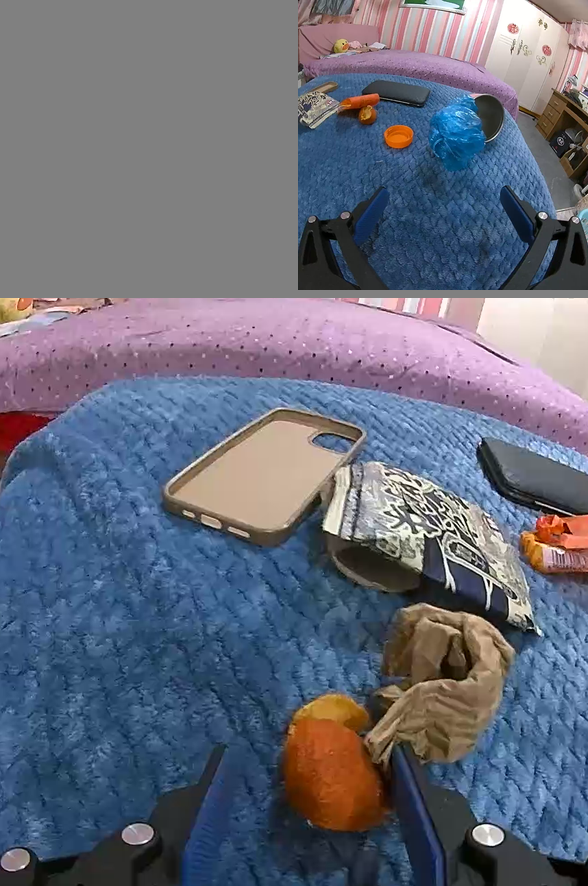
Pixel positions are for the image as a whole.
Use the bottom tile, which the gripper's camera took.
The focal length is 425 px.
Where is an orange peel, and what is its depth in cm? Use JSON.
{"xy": [336, 781], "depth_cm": 11.1}
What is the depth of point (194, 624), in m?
0.160
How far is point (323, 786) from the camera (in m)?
0.111
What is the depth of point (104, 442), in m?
0.235
